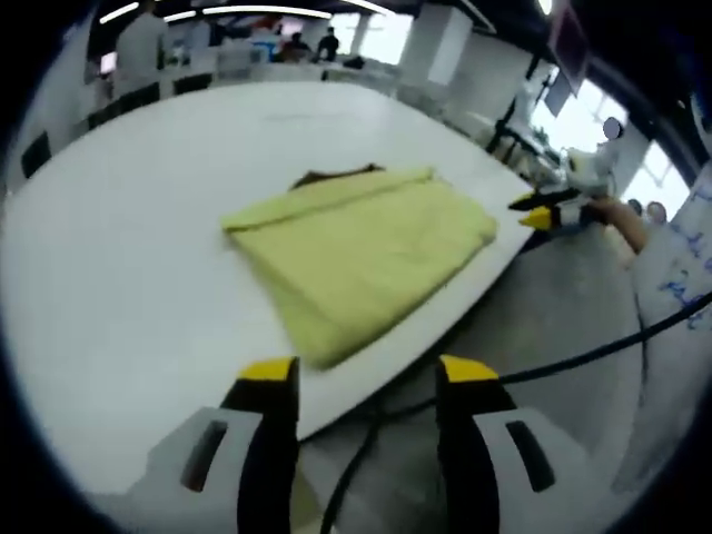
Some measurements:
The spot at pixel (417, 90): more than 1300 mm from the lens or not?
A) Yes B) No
A
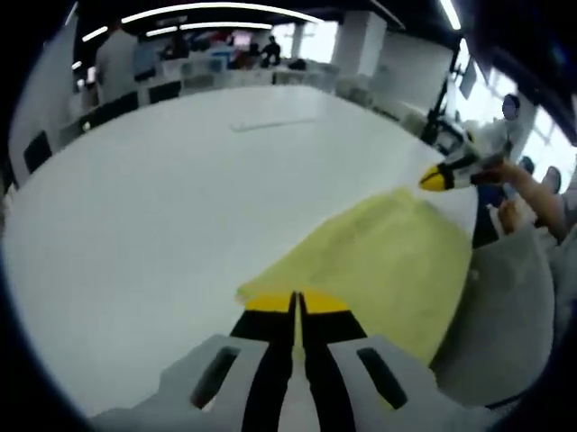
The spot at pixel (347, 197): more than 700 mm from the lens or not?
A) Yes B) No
B
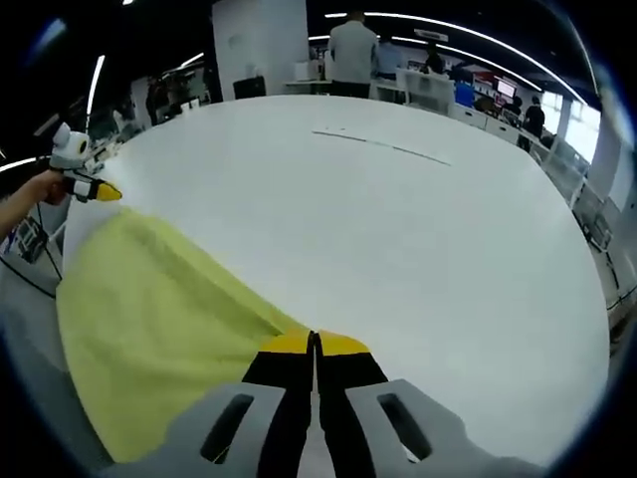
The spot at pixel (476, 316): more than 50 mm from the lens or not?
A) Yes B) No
A
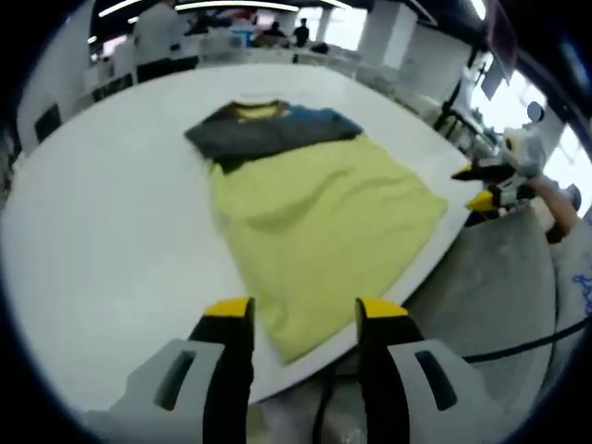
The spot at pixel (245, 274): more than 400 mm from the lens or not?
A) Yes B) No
B
